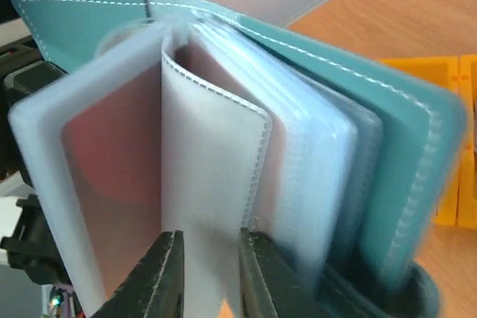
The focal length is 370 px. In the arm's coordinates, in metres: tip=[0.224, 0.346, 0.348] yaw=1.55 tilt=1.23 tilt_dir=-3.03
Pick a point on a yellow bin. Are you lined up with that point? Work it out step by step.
Yellow bin: at (436, 70)
Going straight down, the gripper lands at: (214, 253)
Error right in the image: about 0.176 m
Error up in the image: about 0.285 m
Image right, in the arm's axes = (cos(yaw), sin(yaw)) = (cos(1.55), sin(1.55)) = (0.021, 1.000)
Image up, in the arm's axes = (-sin(yaw), cos(yaw)) = (-1.000, 0.021)
Move = error right * image right + error up * image up = 0.176 * (0.021, 1.000) + 0.285 * (-1.000, 0.021) = (-0.281, 0.182) m
Goal = tip + move = (0.224, 0.346) + (-0.281, 0.182) = (-0.057, 0.528) m
Length of the move = sqrt((-0.281)^2 + 0.182^2) = 0.335 m
Lined up (within 0.02 m)? 0.335 >= 0.02, so no
